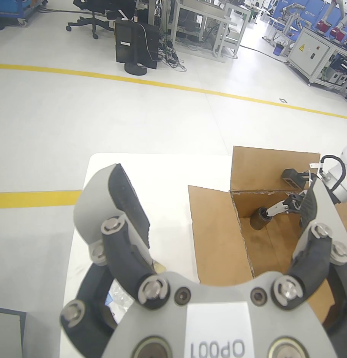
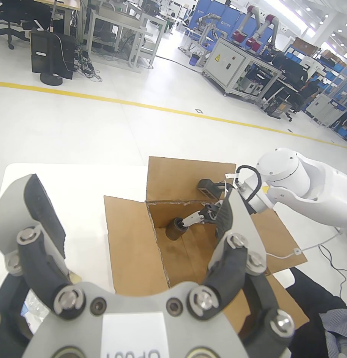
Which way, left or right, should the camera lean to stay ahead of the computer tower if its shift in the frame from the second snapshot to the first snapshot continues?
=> right
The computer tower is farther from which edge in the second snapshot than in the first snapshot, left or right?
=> right
